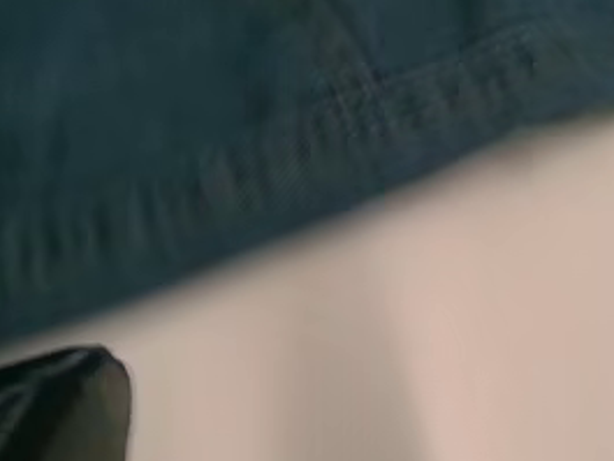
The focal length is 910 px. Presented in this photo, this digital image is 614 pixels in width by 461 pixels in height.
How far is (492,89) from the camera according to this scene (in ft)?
0.65

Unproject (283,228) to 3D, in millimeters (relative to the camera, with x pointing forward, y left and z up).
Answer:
(177, 4, 0)

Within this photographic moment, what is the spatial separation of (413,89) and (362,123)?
0.64 inches

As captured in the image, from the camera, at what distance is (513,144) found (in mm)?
206

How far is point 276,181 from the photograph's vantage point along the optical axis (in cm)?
18.0

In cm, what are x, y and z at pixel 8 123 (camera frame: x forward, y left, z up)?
(17.3, 5.4, 1.9)

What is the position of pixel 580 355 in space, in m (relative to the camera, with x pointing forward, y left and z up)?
(0.179, -0.055, -0.025)

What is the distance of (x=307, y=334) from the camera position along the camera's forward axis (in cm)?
17.2

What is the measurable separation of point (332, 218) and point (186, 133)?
3.3 cm

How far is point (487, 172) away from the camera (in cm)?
20.1

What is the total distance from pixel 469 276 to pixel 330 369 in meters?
0.04

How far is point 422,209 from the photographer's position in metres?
0.19

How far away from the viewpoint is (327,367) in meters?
0.17

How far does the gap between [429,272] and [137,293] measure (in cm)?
5.8

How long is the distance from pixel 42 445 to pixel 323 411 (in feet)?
0.32

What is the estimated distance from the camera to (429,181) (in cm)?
19.6

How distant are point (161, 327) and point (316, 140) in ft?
0.16

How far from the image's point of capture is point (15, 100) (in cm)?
17.5
